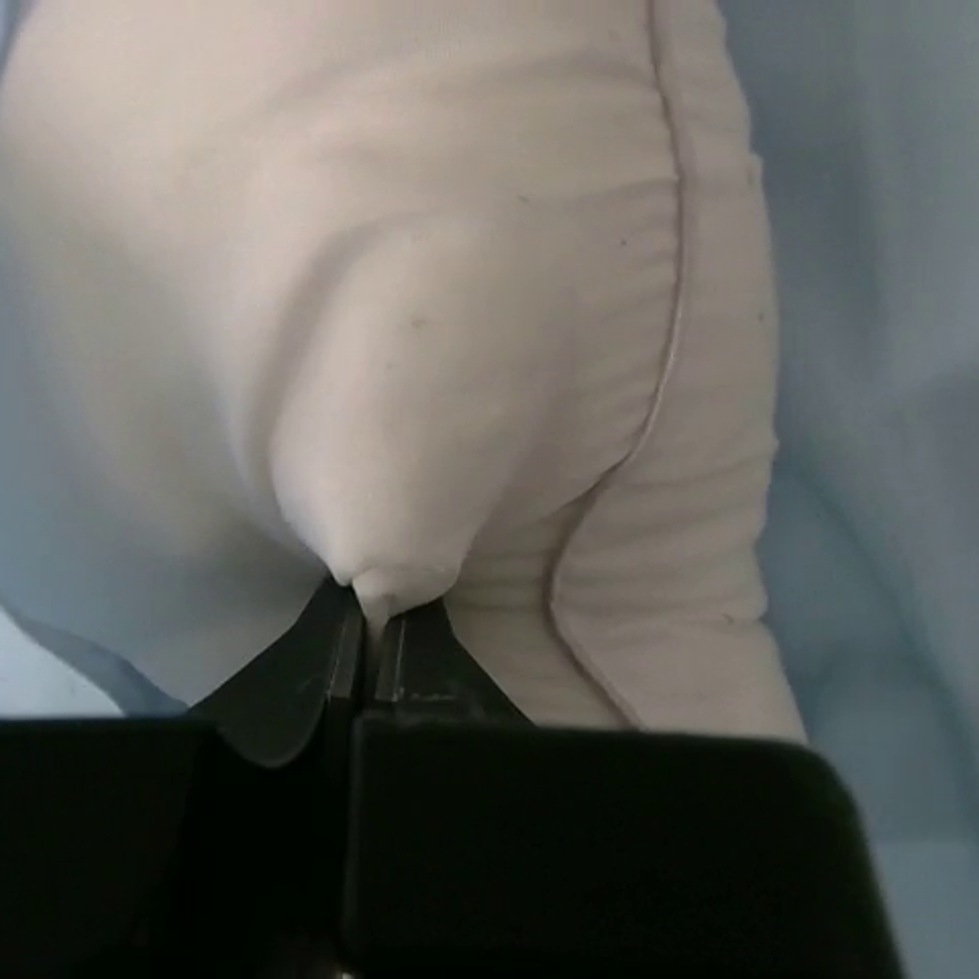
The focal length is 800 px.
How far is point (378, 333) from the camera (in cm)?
11.7
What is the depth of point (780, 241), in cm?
18.4
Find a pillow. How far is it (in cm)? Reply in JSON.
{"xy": [396, 284], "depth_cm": 11.7}
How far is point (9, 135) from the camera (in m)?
0.163
